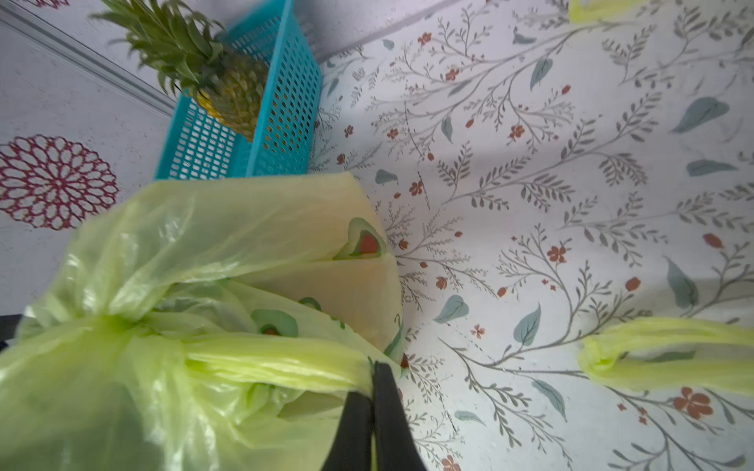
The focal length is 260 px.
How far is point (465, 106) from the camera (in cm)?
28.9
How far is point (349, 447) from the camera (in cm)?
6.1
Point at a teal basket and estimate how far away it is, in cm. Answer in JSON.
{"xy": [205, 152], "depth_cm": 46.8}
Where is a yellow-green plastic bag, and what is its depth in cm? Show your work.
Location: (640, 336)
Edges: (665, 386), (669, 318)
Apparent size = √((669 - 665)² + (386 - 318)²) = 68 px
Real size ≈ 4.3 cm
Distance = focal length × real size / apparent size = 260 × 4.3 / 68 = 16.4 cm
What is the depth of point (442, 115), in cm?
30.0
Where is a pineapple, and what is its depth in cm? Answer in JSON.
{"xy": [221, 77], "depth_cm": 30.7}
